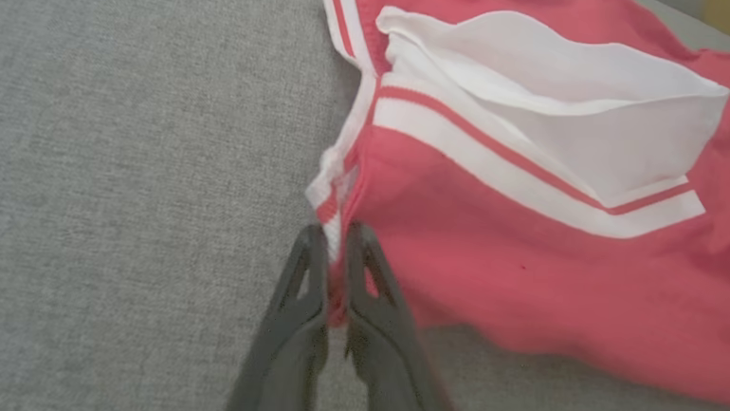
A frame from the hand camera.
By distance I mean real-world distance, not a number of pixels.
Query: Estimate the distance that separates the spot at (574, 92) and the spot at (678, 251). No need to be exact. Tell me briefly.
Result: Around 76 mm, point to point.
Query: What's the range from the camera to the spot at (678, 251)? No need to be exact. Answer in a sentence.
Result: I'd estimate 190 mm.
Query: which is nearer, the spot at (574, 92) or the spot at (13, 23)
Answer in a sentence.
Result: The spot at (13, 23) is closest.
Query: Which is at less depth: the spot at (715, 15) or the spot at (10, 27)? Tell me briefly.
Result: The spot at (10, 27), it seems.
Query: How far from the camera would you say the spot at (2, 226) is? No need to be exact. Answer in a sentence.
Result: The camera is 116 mm from the spot at (2, 226).
